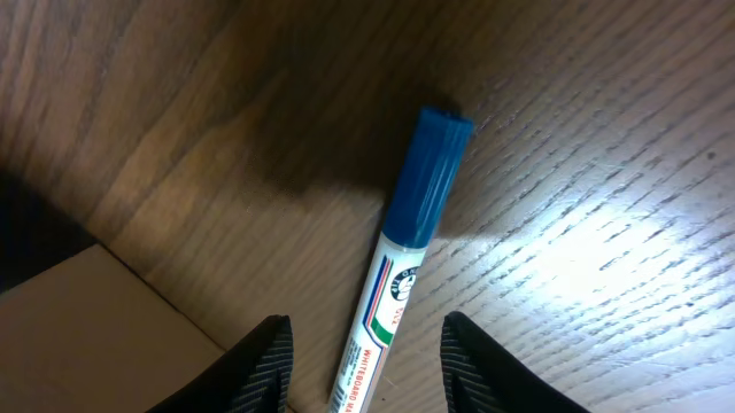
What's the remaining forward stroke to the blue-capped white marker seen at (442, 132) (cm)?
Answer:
2.2
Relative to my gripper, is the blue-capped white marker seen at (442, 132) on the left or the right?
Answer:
right
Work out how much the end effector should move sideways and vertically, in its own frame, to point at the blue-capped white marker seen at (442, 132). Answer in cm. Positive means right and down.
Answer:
2.0, -4.8
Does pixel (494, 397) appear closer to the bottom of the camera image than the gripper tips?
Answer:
yes
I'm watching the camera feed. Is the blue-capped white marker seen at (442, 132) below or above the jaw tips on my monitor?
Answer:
above
